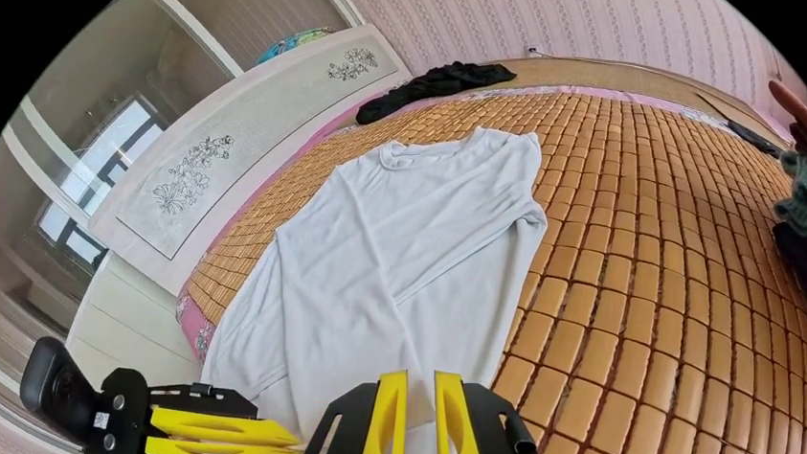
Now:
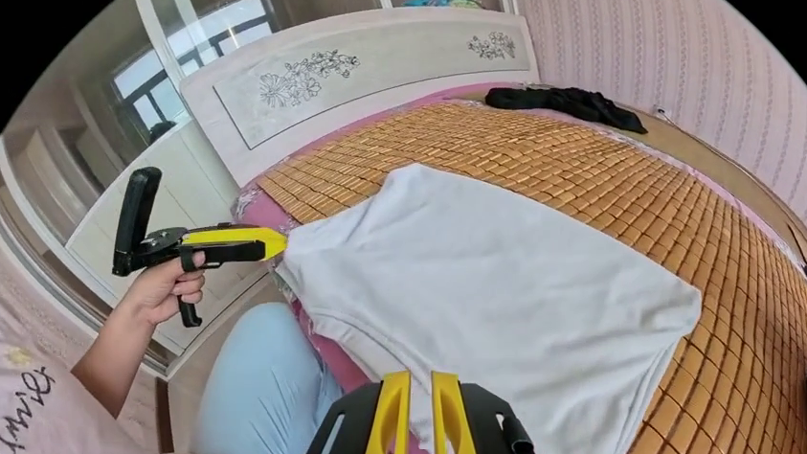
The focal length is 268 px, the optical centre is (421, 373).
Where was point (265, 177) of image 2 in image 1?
[191, 281]
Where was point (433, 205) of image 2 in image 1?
[289, 266]
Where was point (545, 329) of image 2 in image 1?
[375, 354]
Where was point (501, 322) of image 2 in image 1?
[338, 365]
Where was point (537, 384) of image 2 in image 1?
hidden
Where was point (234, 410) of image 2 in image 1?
out of view
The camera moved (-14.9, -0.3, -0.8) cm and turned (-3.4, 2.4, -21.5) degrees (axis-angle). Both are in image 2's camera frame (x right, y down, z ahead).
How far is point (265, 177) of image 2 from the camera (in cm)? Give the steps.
Same point in image 1: (191, 281)
Lens distortion: too large to triangulate
Depth ≈ 68.3 cm
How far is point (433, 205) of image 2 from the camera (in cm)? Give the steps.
Same point in image 1: (289, 266)
Lens distortion: too large to triangulate
Depth ≈ 33.6 cm
